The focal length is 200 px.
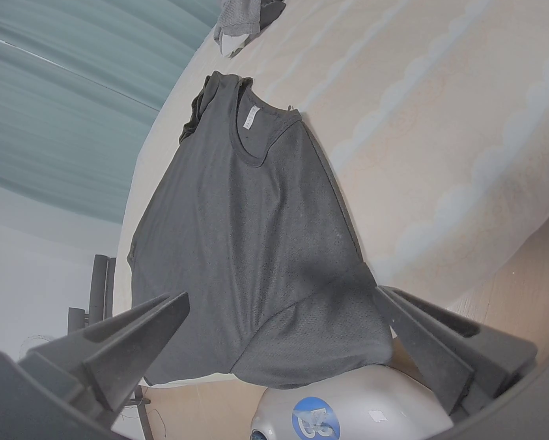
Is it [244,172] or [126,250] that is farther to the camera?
[126,250]

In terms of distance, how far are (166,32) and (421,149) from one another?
5.839ft

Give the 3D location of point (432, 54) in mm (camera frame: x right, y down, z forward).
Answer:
(112, -111, 91)

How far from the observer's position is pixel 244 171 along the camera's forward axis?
0.715 feet

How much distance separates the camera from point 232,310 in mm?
191

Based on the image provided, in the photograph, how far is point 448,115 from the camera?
86 mm

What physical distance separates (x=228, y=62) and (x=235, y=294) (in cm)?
47.5

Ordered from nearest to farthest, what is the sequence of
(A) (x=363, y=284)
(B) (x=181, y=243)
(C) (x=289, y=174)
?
(A) (x=363, y=284) < (C) (x=289, y=174) < (B) (x=181, y=243)

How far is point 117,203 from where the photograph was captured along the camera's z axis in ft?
6.961

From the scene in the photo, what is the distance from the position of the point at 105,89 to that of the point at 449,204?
6.734ft

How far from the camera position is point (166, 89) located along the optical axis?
1.340 m

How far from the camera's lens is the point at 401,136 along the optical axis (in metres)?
0.108

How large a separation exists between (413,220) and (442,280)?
0.035 meters

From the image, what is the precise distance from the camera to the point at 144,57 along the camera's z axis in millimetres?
1067

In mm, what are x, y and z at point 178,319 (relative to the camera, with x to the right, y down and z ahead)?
(-45, 48, 88)

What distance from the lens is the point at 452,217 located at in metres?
0.085

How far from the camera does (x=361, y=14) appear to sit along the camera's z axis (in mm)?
142

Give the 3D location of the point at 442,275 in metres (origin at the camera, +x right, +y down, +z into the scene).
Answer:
(0.084, 0.030, 0.085)

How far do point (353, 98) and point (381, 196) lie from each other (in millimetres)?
84

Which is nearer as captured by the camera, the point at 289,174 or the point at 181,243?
the point at 289,174

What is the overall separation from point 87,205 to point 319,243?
2.910 metres

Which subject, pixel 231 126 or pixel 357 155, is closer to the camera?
pixel 357 155

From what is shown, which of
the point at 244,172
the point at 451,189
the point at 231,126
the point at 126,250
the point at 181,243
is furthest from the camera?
the point at 126,250
